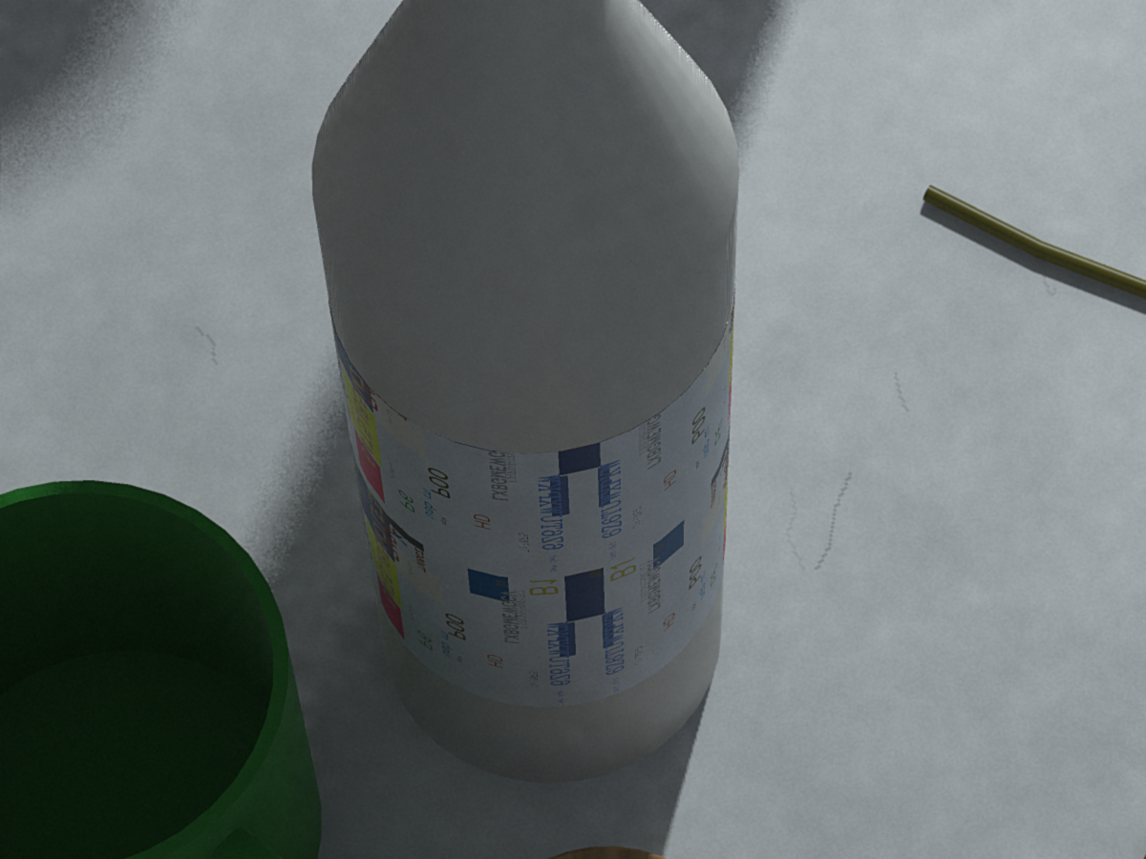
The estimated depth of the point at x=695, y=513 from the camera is 68.5 cm.
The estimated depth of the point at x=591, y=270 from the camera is 59.2 cm.
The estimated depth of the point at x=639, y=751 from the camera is 76.0 cm.
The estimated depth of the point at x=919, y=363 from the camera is 81.2 cm.
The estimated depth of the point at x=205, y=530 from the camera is 70.6 cm.
